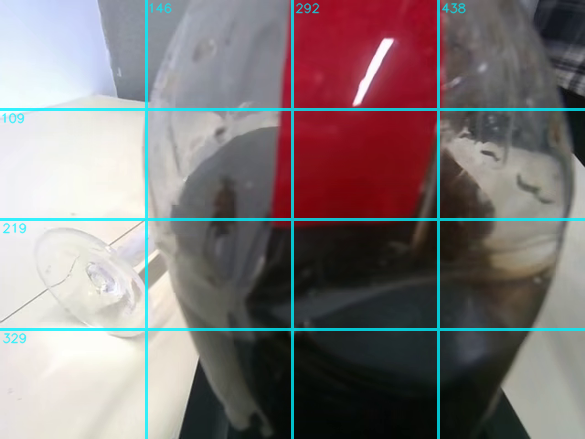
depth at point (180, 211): 19 cm
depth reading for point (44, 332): 21 cm
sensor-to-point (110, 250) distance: 18 cm
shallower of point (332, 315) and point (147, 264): point (332, 315)
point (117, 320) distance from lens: 21 cm
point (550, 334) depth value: 22 cm
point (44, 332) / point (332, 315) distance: 19 cm
